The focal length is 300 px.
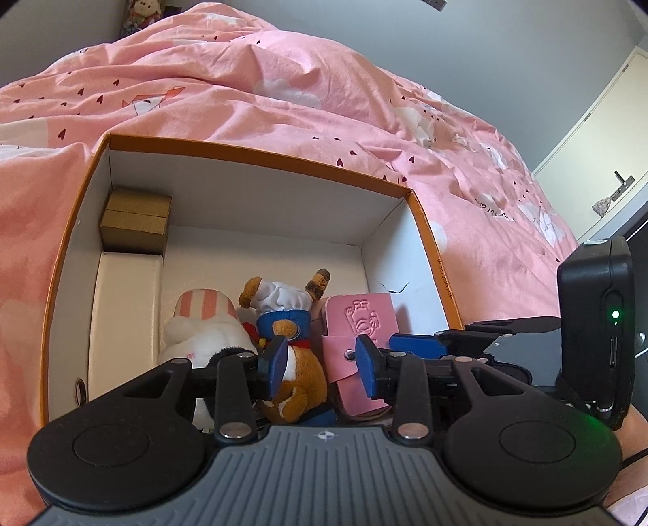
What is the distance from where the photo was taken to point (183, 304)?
21.6 cm

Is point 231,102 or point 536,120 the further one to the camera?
point 536,120

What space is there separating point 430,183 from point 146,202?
413mm

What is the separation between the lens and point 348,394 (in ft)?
0.762

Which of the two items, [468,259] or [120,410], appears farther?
[468,259]

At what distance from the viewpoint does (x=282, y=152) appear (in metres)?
0.363

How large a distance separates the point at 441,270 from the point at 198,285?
0.757 ft

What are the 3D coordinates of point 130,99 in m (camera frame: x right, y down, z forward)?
(-0.306, -0.269, 0.345)

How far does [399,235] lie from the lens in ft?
1.061

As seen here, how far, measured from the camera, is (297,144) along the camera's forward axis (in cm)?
38.3

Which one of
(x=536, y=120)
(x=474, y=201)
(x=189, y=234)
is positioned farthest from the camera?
(x=536, y=120)

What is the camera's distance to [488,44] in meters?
1.379

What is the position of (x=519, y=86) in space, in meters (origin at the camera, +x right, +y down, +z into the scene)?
(1.422, -1.356, 1.568)

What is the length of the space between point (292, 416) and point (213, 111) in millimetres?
408

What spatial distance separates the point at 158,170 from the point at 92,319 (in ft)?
0.449

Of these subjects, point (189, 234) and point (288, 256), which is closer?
point (189, 234)

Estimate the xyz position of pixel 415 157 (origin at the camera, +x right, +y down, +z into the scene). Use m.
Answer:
(0.164, -0.207, 0.509)

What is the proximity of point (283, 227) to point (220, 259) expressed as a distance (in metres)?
0.078

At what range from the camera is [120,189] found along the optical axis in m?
0.218

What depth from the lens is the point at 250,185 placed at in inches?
10.44

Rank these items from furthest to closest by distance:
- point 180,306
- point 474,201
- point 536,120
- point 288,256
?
point 536,120, point 474,201, point 288,256, point 180,306

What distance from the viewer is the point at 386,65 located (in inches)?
64.75

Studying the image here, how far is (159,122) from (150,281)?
23.0 cm
